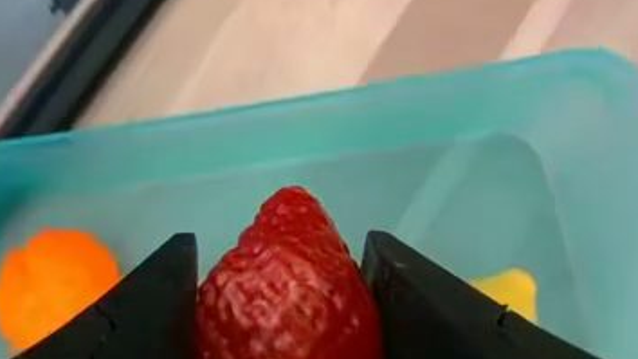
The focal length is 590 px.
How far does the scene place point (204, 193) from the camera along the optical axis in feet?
0.832

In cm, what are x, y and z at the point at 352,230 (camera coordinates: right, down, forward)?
(1.3, 2.1, 25.3)

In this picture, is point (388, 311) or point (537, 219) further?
point (537, 219)

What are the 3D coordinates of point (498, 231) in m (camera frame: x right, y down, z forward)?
(0.072, 0.021, 0.256)

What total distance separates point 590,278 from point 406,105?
0.334 feet

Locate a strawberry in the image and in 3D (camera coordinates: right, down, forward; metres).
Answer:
[287,302], at (-0.005, 0.017, 0.082)

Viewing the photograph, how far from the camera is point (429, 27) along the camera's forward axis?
0.890ft

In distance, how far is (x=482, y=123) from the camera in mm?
258

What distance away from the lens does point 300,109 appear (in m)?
0.213

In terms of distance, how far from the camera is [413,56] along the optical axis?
10.53 inches

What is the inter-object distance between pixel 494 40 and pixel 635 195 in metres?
0.086

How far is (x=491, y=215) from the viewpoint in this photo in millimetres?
257

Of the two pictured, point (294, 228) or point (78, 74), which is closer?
point (294, 228)

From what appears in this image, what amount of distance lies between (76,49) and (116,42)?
0.018 metres

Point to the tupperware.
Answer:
[584,172]

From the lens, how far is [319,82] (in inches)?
10.32

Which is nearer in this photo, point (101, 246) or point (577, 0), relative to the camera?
point (101, 246)

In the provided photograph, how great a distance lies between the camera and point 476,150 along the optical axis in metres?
0.262

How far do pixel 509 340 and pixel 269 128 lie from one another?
0.544 feet
